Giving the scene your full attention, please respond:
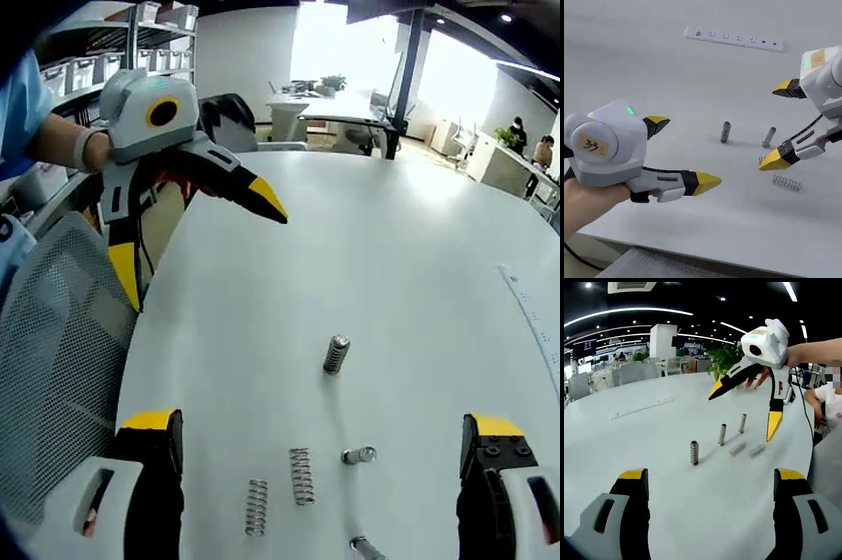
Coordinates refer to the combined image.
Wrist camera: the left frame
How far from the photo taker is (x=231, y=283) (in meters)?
0.298

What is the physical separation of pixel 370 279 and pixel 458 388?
0.567 feet

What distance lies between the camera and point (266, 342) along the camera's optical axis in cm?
24.4

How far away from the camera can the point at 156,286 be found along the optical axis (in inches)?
11.76

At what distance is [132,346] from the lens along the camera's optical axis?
240 mm

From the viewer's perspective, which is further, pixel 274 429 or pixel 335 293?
pixel 335 293

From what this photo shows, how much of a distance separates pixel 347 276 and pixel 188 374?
0.217 m

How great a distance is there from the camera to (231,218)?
0.395 m

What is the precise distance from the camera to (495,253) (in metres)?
0.344

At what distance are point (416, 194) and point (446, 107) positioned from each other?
14.846 feet

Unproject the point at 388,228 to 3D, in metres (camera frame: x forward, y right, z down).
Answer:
(0.377, 0.178, -0.089)

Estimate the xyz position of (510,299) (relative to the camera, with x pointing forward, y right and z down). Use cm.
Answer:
(26.9, 36.5, 2.3)

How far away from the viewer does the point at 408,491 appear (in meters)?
0.132

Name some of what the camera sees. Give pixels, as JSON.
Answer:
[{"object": "dark column", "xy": [409, 70]}, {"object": "grey mesh chair", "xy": [49, 351]}]

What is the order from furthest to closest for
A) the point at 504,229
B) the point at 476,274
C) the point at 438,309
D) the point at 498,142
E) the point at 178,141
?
the point at 498,142, the point at 504,229, the point at 476,274, the point at 438,309, the point at 178,141

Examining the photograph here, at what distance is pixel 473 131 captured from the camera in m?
2.497

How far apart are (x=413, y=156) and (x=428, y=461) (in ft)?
12.651

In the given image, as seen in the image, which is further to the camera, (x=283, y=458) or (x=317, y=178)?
(x=317, y=178)
